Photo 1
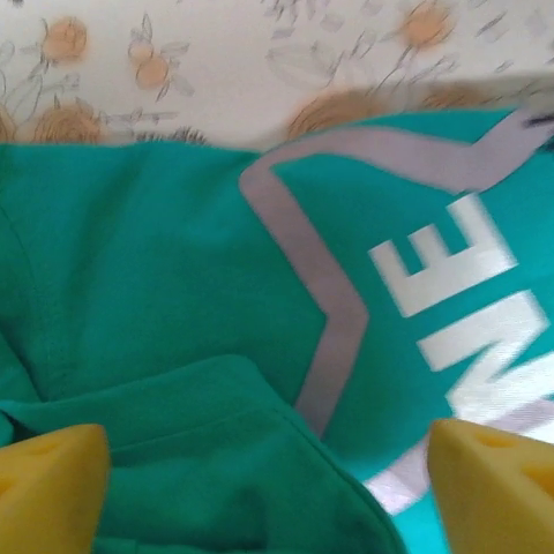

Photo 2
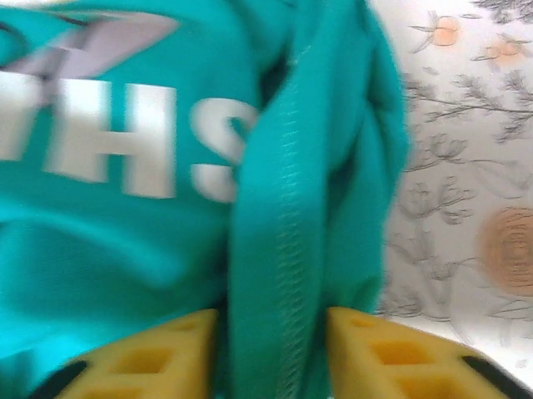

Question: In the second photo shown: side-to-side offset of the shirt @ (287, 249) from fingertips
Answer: Roughly 0.4 cm right.

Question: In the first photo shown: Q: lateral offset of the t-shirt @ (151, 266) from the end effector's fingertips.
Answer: Roughly 3.5 cm left.

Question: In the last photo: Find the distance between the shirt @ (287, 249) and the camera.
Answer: The camera is 8.6 cm from the shirt @ (287, 249).

